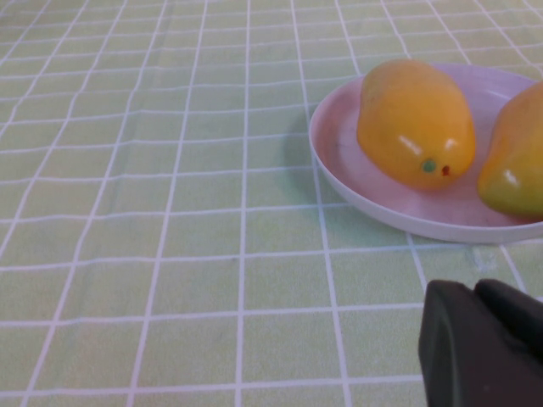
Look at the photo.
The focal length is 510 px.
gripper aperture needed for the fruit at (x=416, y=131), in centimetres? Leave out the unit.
6.8

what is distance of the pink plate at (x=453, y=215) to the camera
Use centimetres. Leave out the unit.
30.8

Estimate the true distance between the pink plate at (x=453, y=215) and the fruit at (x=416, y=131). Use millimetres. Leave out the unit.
59

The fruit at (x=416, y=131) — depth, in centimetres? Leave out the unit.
28.7

